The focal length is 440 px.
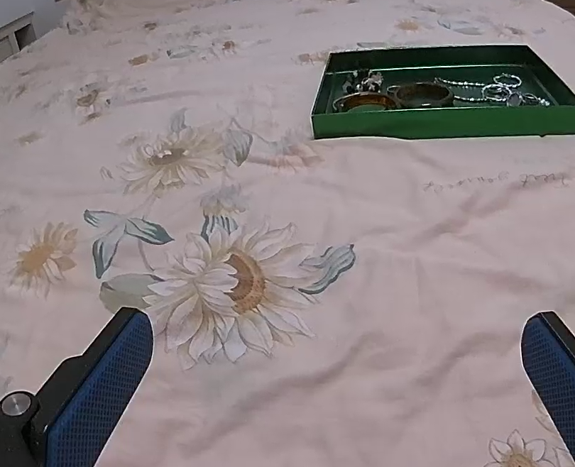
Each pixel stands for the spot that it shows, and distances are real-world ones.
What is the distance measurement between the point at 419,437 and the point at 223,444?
106 mm

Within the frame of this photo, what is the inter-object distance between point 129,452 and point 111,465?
1.5 cm

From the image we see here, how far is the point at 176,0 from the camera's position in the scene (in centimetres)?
136.0

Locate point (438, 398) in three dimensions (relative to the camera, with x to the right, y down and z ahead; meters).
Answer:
(0.081, 0.094, 0.223)

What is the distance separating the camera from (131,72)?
2.589 ft

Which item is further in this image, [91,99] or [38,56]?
[38,56]

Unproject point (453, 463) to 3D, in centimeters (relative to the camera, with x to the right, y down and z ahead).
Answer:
(8.1, 12.1, 19.2)

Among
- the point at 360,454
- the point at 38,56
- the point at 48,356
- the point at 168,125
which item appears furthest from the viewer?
the point at 38,56

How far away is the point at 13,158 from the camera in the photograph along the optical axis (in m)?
0.563

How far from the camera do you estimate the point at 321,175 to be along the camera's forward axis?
402mm

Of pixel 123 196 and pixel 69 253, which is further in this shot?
pixel 123 196

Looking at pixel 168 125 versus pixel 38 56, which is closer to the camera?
pixel 168 125

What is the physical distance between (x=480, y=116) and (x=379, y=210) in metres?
0.163

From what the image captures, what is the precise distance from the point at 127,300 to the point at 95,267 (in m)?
0.057

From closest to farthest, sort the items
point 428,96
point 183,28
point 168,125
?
point 428,96, point 168,125, point 183,28

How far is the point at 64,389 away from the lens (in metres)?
0.076

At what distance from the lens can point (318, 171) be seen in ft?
1.336

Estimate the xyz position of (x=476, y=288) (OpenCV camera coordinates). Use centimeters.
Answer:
(12.5, 3.9, 27.3)

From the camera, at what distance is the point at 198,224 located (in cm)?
37.1

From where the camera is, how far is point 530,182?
1.108ft

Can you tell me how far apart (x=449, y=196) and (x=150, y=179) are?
29.6 centimetres

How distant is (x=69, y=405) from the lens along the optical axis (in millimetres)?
73

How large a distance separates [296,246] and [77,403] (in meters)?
0.264
